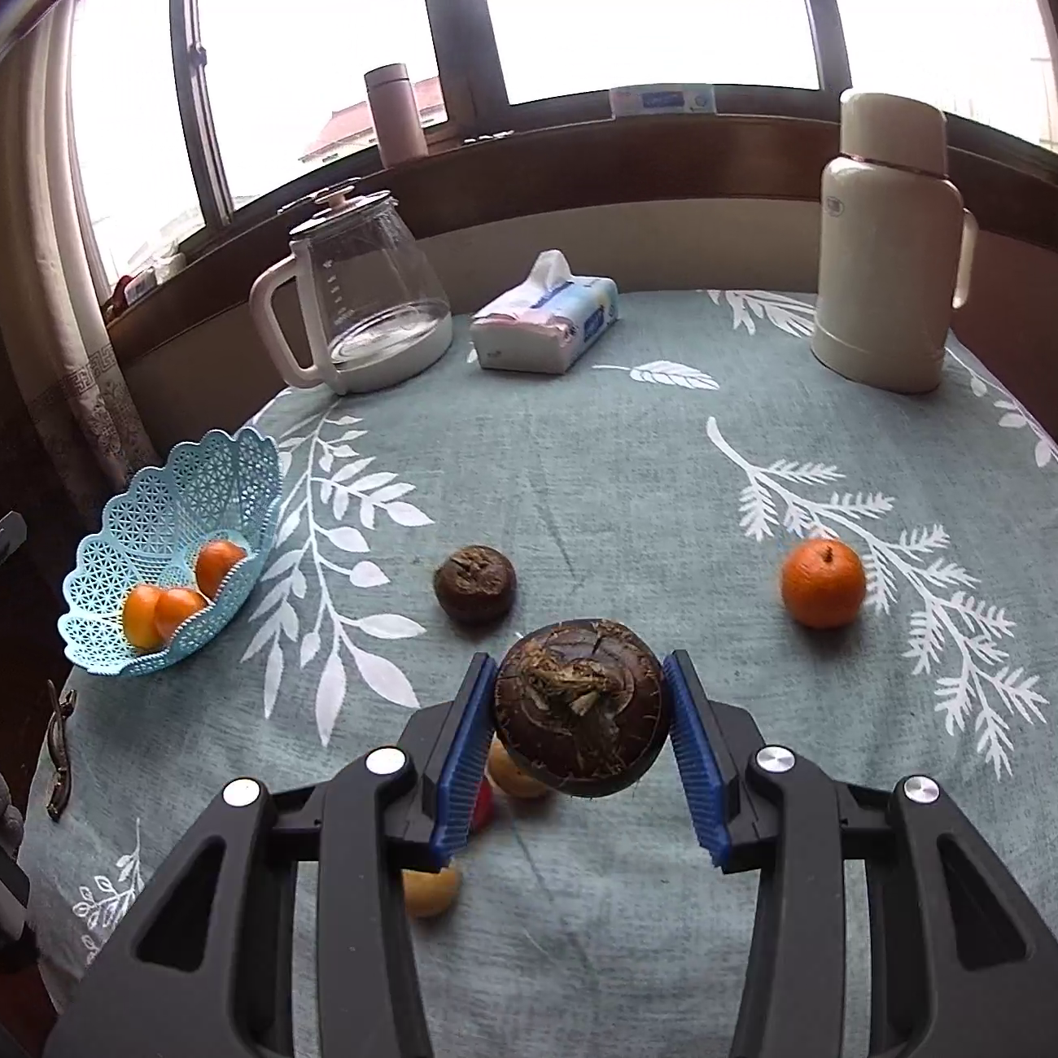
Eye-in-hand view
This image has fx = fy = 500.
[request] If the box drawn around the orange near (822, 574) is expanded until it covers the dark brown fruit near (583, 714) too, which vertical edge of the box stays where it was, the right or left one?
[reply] right
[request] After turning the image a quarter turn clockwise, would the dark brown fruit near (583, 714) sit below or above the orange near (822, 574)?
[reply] above
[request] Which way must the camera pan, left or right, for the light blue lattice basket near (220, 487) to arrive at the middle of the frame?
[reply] left
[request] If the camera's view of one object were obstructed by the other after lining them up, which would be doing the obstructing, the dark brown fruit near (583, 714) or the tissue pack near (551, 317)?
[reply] the dark brown fruit
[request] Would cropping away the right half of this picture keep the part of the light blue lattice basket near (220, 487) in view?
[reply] yes
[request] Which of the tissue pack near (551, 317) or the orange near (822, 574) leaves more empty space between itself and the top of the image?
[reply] the orange
